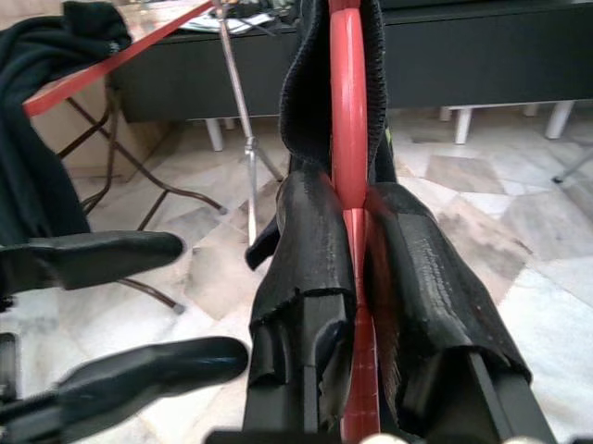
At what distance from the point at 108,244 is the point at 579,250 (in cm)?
131.4

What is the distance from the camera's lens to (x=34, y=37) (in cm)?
55.9

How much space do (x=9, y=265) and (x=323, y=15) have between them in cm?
16.7

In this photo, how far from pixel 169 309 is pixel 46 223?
0.583 m

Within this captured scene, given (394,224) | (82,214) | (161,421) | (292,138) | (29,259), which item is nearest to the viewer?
(394,224)

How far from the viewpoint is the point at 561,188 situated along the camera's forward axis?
133.8cm

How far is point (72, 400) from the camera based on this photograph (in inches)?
5.08

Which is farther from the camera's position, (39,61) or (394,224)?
(39,61)

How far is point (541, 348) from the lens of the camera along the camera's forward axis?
2.926ft

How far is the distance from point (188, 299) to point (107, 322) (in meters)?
0.240

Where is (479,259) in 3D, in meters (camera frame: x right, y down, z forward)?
(0.542, 0.128, 1.121)

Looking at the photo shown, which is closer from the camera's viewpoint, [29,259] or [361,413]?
[361,413]

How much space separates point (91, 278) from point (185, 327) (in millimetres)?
932

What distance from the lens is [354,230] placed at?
0.087m

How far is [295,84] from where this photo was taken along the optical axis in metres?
0.104

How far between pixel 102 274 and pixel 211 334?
0.897 metres

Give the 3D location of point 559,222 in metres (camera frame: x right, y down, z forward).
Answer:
(0.841, 0.019, 1.207)

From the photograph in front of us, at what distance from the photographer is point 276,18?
4.707 ft

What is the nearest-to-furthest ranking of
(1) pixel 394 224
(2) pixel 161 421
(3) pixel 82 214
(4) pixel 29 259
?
(1) pixel 394 224, (4) pixel 29 259, (3) pixel 82 214, (2) pixel 161 421

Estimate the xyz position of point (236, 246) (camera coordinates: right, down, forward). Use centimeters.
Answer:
(-21.0, 10.2, 127.9)

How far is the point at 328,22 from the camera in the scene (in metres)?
0.102

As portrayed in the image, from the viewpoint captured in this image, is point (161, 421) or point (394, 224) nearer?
point (394, 224)

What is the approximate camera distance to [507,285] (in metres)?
1.036
